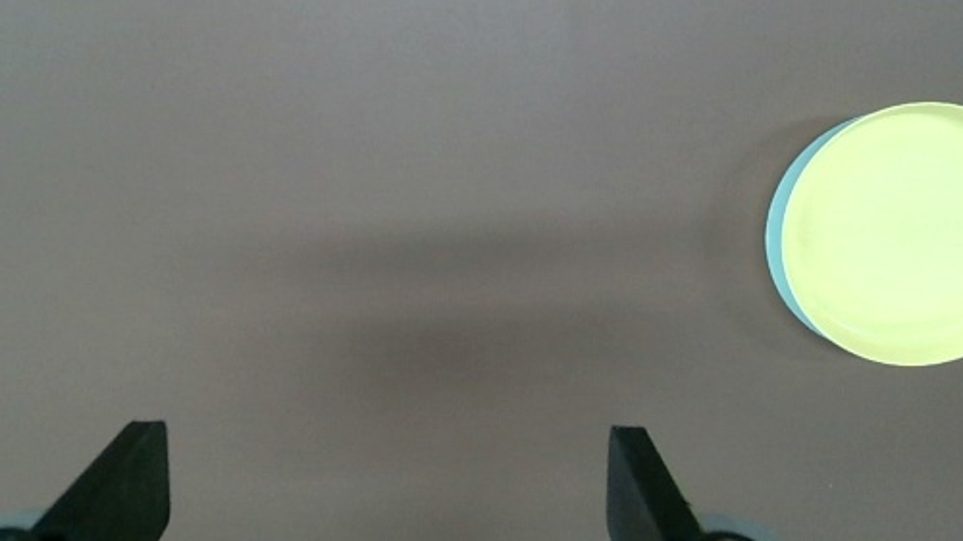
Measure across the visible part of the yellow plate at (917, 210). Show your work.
True size: about 18.7 cm
Opposite edges: (914, 104), (914, 364)
Size in the image = 364 - 104 = 260 px
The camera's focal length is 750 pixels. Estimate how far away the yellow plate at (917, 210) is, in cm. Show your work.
Depth = focal length * true size / size in the image = 750 * 18.7 / 260 = 53.9 cm
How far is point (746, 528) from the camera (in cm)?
58.1
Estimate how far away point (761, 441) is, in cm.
57.3
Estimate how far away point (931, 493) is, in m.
0.57
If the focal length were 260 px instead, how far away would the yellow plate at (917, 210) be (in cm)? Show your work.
Depth = focal length * true size / size in the image = 260 * 18.7 / 260 = 18.7 cm
